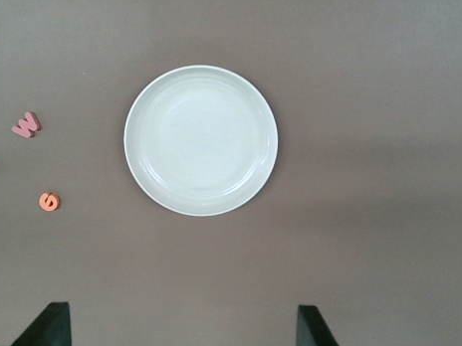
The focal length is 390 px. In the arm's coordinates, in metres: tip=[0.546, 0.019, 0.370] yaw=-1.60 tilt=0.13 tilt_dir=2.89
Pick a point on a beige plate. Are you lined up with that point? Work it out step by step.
Beige plate: pixel (201, 139)
Spot straight below the gripper: (209, 152)
Offset right in the image ≈ -0.010 m
Offset up in the image ≈ 0.017 m
Image right, in the arm's axes = (cos(yaw), sin(yaw)) = (cos(-1.60), sin(-1.60)) = (-0.029, -1.000)
Image up, in the arm's axes = (-sin(yaw), cos(yaw)) = (1.000, -0.029)
Move = offset right * image right + offset up * image up = -0.010 * (-0.029, -1.000) + 0.017 * (1.000, -0.029) = (0.017, 0.010) m
Target = tip + move = (0.546, 0.019) + (0.017, 0.010) = (0.563, 0.029) m
Distance to move = sqrt(0.017^2 + 0.010^2) = 0.01972 m
Lined up (within 0.02 m)? 0.01972 < 0.02, so yes
